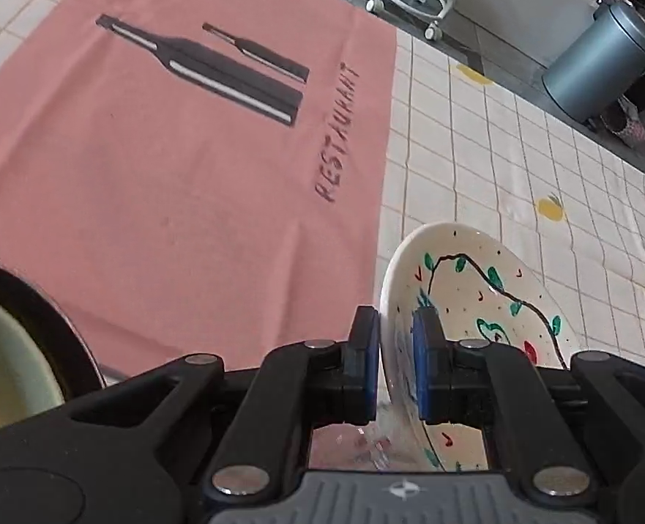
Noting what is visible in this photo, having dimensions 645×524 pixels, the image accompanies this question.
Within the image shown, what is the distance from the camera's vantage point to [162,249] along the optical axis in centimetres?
30.6

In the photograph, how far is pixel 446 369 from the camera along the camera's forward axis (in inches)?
4.21

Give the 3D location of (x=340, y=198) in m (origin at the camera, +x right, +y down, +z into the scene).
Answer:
(0.013, -0.046, 0.392)

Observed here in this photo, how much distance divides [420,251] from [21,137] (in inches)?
9.99

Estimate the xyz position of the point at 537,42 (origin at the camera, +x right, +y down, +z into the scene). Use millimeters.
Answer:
(727, -747, 1657)

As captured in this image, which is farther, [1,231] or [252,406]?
[1,231]

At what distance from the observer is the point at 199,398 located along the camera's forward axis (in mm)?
87

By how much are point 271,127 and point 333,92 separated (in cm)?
8.3

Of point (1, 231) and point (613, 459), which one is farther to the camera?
point (1, 231)

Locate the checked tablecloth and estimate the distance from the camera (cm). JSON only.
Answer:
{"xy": [511, 156], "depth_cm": 53.3}

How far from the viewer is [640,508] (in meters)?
0.05

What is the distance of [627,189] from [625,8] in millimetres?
1168

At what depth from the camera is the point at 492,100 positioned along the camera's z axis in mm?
577

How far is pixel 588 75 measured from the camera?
151.7 centimetres

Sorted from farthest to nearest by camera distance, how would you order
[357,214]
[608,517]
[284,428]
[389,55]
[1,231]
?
[389,55]
[357,214]
[1,231]
[284,428]
[608,517]

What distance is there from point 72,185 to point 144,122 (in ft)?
0.23

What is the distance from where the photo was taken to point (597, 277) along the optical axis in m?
0.50

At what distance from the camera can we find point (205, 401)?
90mm
